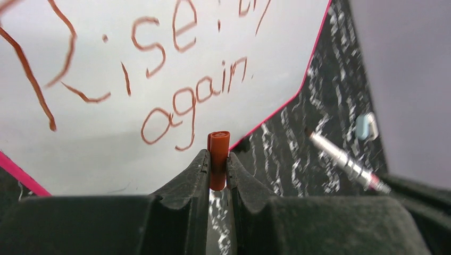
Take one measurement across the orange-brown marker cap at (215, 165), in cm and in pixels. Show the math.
True size ≈ 3.7 cm
Opposite edges: (214, 189), (219, 131)
Size in pixels = sqrt((219 - 214)^2 + (189 - 131)^2) = 58 px
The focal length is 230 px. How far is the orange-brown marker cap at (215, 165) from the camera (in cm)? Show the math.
Depth = focal length * true size / size in pixels = 230 * 3.7 / 58 = 14.7 cm
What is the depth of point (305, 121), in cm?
49.4
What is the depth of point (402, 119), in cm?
60.0
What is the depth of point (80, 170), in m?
0.180
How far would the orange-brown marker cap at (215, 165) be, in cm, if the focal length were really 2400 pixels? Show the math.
Depth = focal length * true size / size in pixels = 2400 * 3.7 / 58 = 153.1 cm
